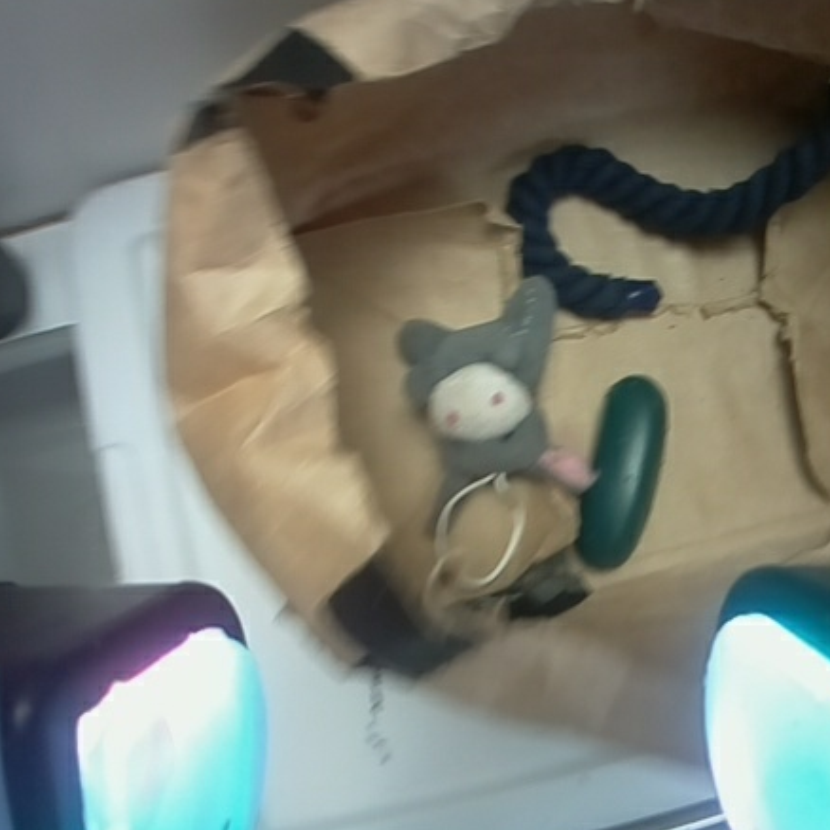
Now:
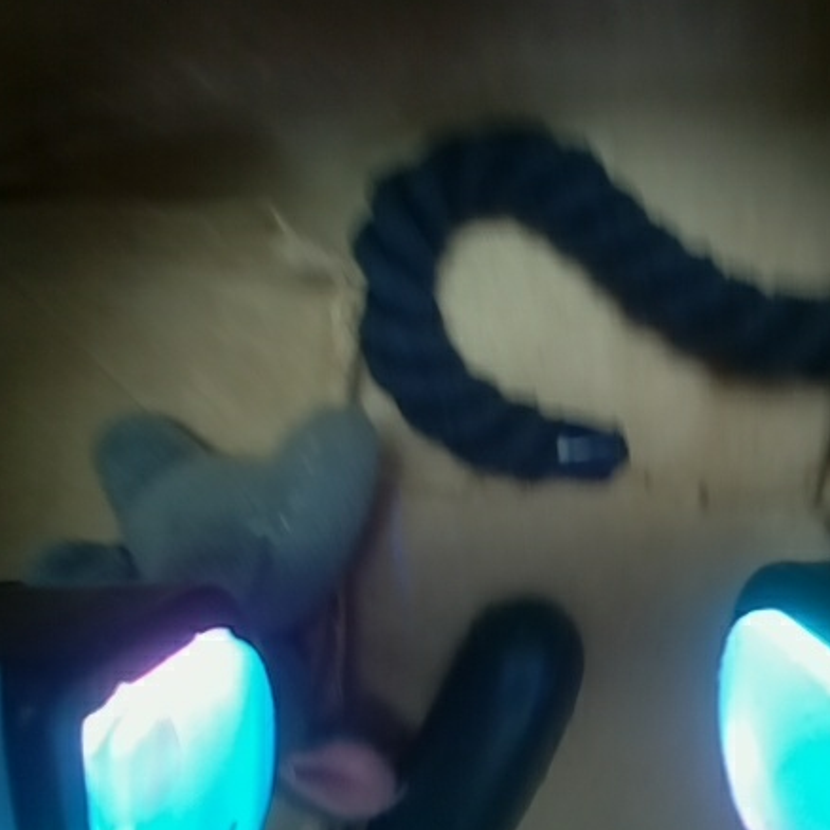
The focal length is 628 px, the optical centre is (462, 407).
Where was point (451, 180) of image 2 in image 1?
[545, 177]
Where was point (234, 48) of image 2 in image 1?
[434, 132]
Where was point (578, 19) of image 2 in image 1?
[592, 92]
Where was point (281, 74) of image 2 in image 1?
[454, 142]
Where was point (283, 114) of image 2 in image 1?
[454, 161]
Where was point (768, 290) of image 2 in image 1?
[706, 191]
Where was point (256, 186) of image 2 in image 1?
[447, 199]
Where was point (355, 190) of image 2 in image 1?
[497, 192]
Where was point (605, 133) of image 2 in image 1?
[611, 143]
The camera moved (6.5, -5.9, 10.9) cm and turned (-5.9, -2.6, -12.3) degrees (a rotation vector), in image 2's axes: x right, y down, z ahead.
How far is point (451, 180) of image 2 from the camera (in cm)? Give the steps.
Match in image 1: (545, 177)
Lens distortion: small
With the camera's turn undone = (545, 177) rotated by (5.9, 2.6, 12.3) degrees = (635, 126)
Shift in x = 635 - 451 = 184 px
Pixels from centre = 635 - 462 = 173 px
Depth = (focal length × move right - pixels from centre × move ahead) / shift = (628 × 6.5 - 173 × 10.9) / 184 = (4082 - 1885.7) / 184 = 2196.3 / 184 = 11.9 cm
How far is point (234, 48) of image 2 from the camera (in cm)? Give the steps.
Match in image 1: (434, 132)
Lens distortion: too large to triangulate
Depth by eye ≈ 10.8 cm
